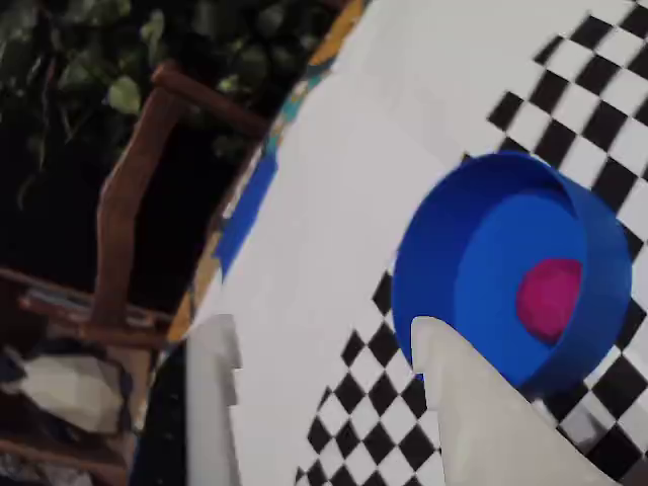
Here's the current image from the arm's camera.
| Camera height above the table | 19.9cm |
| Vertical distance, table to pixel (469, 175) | 3.1cm |
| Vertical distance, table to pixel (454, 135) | 0.0cm |
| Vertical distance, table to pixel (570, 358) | 2.7cm |
